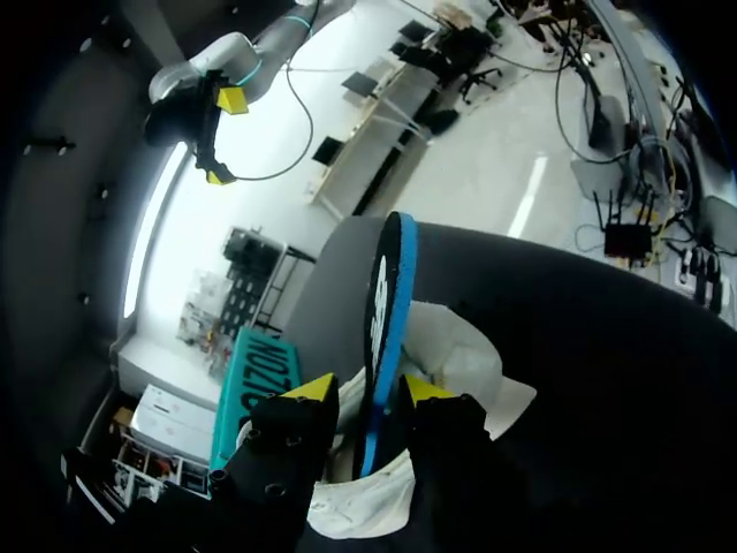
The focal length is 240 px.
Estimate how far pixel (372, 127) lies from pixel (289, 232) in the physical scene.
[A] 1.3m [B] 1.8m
B
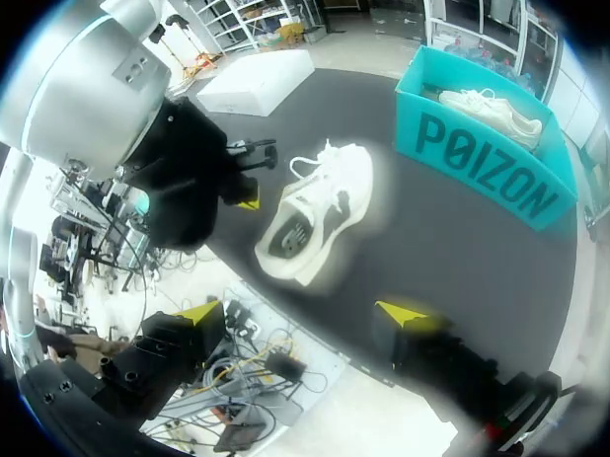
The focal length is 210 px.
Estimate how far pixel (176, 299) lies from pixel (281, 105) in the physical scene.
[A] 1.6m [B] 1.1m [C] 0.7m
A
